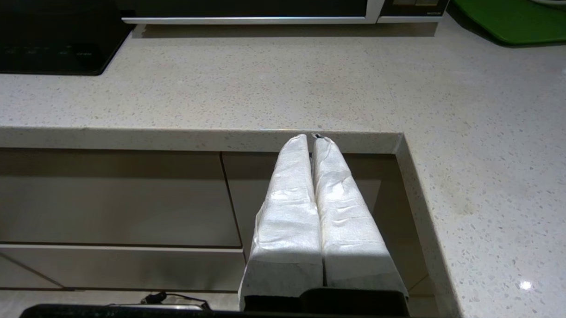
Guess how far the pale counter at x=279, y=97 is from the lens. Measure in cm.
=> 38.3 cm
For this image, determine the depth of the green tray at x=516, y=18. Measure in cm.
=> 47.9 cm
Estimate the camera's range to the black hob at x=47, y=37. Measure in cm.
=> 50.3 cm
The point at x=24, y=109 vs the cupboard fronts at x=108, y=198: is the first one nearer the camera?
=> Yes
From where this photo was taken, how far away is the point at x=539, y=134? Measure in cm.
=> 33.6 cm
